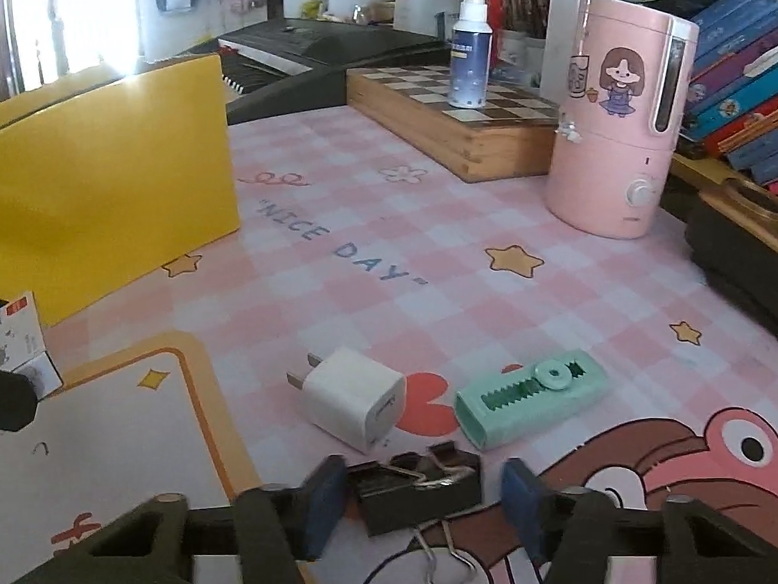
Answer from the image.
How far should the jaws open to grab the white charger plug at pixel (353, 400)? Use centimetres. 3.8cm.
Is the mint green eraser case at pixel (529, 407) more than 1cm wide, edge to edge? Yes.
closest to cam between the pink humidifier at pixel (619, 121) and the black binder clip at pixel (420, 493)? The black binder clip.
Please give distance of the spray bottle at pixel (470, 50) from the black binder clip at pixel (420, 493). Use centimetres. 34.0cm.
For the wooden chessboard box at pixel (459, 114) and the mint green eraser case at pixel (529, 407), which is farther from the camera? The wooden chessboard box.
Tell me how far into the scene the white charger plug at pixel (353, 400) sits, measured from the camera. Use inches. 6.3in.
